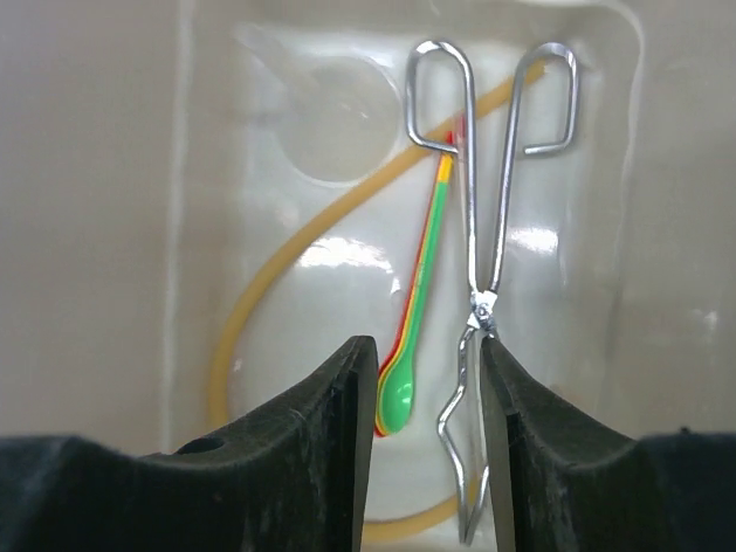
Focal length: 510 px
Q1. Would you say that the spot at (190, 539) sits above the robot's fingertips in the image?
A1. no

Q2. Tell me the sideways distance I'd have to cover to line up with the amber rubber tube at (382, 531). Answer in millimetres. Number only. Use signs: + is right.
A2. -26

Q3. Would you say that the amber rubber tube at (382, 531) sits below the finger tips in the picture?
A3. yes

